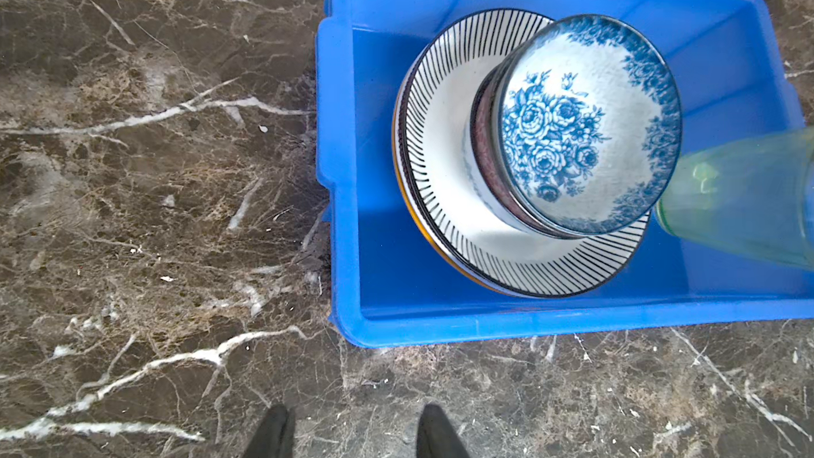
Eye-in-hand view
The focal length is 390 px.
**Swinging the camera left or right: which one points it more away from the blue floral bowl located at (578, 132)?**
Left.

**If the arm reached for the image centre instead of the blue floral bowl located at (578, 132), which way would it need to shift to reach the blue floral bowl located at (578, 132), right or left?**
Right.

